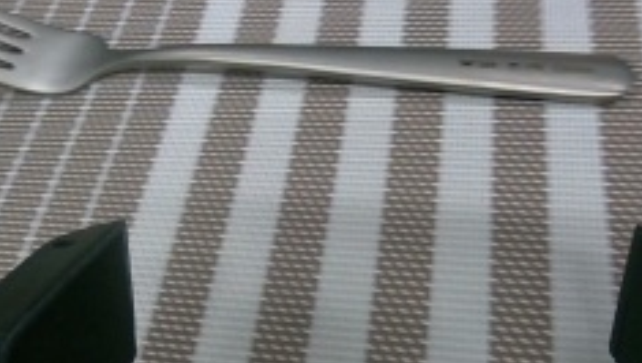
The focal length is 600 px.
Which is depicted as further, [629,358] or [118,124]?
[118,124]

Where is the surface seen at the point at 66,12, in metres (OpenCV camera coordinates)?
(-0.077, -0.051, 0.183)

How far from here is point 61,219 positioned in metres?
0.140

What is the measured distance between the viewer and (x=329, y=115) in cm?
14.5

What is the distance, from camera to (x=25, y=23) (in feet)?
0.583

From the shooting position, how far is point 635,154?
0.128m

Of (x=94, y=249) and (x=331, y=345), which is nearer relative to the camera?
(x=94, y=249)

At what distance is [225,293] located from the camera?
0.404 ft

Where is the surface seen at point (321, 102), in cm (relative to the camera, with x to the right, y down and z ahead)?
(0.0, -1.9, 14.8)

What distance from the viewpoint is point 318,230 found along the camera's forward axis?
5.05 inches

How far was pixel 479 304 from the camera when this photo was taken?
11.4 cm

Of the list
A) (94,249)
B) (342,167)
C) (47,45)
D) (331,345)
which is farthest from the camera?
(47,45)

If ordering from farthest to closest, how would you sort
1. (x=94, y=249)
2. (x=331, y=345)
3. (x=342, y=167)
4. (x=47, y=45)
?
1. (x=47, y=45)
2. (x=342, y=167)
3. (x=331, y=345)
4. (x=94, y=249)

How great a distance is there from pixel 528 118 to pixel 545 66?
13 mm

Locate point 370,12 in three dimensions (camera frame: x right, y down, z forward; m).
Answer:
(0.013, -0.045, 0.163)

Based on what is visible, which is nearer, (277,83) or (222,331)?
(222,331)

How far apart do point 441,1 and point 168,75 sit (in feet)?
0.246

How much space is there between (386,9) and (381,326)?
0.290 ft

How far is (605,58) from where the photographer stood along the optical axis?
139 mm

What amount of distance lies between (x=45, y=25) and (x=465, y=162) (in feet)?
0.421

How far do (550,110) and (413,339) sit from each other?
0.063 meters

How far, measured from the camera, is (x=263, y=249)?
128 mm

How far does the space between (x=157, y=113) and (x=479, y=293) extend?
0.092m
